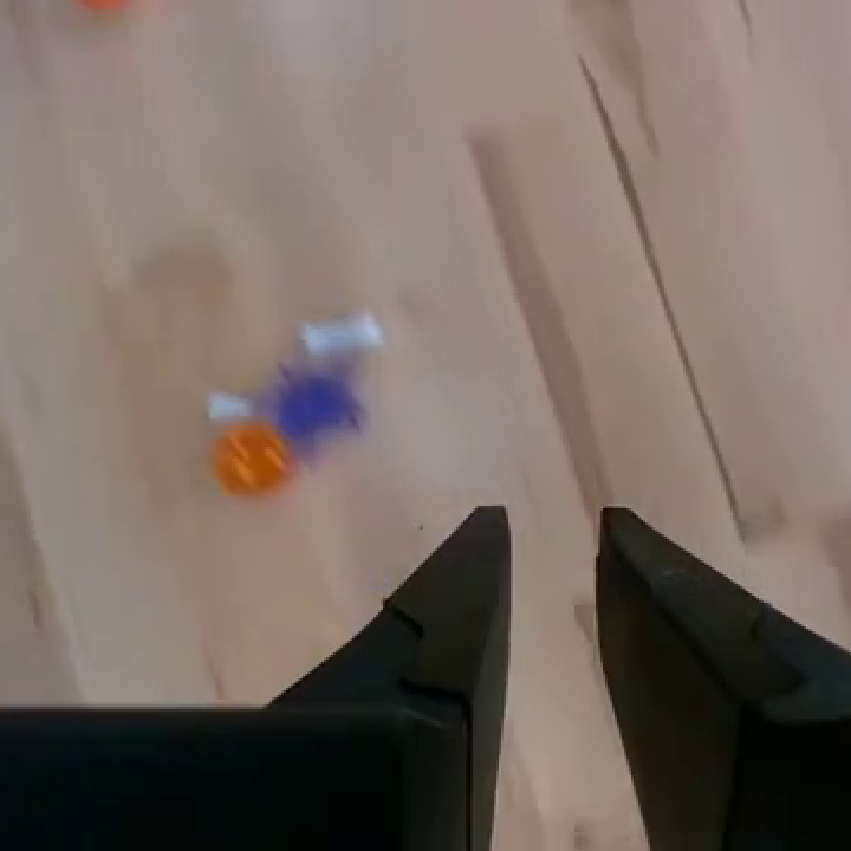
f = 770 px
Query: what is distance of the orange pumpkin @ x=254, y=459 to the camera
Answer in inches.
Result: About 9.6 inches.
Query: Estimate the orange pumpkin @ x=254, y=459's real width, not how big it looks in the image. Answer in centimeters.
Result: About 2.5 centimeters.
